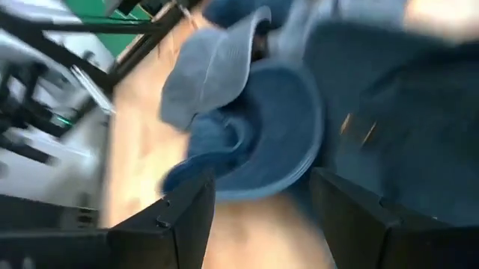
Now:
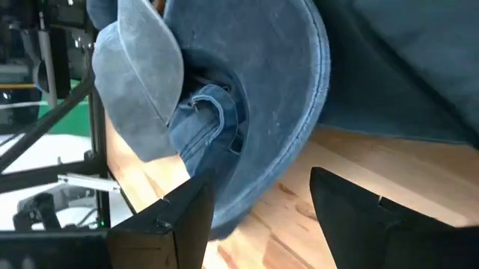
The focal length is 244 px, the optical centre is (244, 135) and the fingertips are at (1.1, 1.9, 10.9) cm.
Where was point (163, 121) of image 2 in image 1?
[196, 108]
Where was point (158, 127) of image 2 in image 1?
[189, 108]
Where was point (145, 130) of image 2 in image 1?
[179, 103]
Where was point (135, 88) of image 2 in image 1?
[199, 77]
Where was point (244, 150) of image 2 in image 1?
[236, 171]
